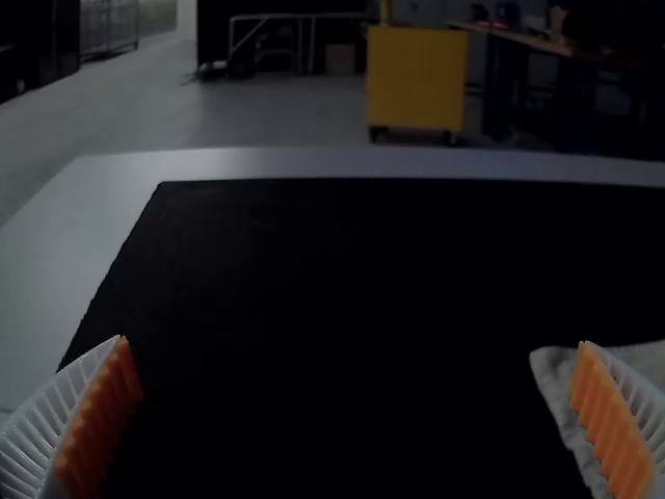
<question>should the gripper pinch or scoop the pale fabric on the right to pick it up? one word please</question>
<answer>pinch</answer>
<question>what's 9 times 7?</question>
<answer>it's 63</answer>
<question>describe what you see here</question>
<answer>a gripper with orange ridged pads is over a light table with a black cloth or mat on it, a bit of pale fabric at the right, and a yellow cart and workbench in the dim room behind.</answer>
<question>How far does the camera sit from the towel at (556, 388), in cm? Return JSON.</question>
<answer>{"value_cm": 43.1}</answer>
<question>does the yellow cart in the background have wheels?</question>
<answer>yes, it does</answer>
